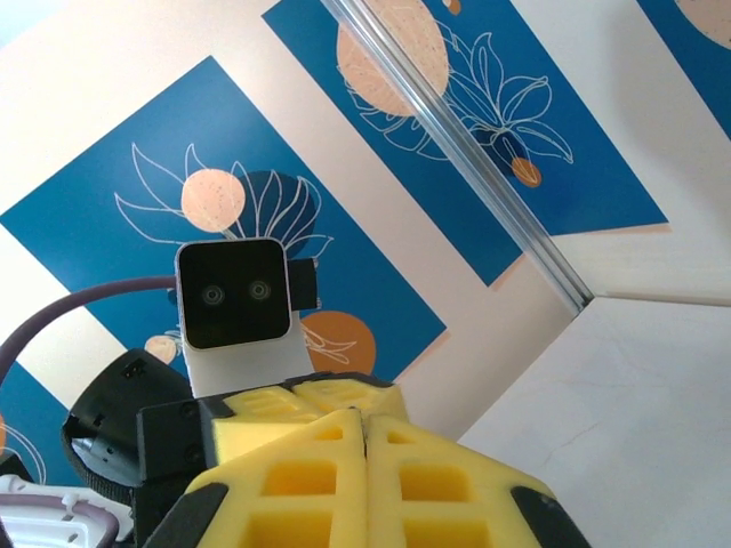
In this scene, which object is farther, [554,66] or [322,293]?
[322,293]

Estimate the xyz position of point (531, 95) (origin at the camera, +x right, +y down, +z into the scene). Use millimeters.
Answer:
(229, -243, 606)

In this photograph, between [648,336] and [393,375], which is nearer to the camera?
[648,336]

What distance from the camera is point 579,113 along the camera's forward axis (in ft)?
1.843

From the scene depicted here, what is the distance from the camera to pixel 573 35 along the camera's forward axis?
0.492m

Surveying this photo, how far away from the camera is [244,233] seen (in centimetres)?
74.0

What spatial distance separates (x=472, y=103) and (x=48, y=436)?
84.0cm

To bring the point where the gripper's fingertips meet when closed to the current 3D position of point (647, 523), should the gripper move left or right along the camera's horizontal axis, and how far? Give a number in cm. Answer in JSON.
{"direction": "right", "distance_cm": 27.1}

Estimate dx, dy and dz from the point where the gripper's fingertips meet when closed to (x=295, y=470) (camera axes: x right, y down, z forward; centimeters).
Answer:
(-1.2, -0.2, -2.2)

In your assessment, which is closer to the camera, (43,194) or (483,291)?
(43,194)

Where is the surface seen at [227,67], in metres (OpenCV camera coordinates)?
(-0.223, -0.340, 0.735)

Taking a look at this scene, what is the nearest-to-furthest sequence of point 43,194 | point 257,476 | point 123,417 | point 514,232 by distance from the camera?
1. point 257,476
2. point 123,417
3. point 43,194
4. point 514,232

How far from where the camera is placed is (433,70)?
734 millimetres

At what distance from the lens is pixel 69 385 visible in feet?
2.246

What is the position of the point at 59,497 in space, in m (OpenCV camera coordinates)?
(-0.214, 0.158, 0.313)

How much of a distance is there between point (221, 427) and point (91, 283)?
0.696 m

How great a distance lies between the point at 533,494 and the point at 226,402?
0.326 feet

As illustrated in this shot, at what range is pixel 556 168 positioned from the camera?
67.0 cm

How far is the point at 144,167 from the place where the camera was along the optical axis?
2.322 ft

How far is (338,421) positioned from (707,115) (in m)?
0.528

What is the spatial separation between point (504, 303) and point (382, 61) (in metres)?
0.487

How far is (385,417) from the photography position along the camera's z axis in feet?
0.284

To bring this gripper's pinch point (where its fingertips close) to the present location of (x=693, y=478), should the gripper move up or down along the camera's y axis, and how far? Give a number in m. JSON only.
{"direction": "down", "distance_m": 0.164}

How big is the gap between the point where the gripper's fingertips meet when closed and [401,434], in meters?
0.015

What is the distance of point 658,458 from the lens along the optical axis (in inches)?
18.54

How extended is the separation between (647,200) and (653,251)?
9.7cm

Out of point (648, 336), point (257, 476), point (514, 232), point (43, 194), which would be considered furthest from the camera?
point (514, 232)
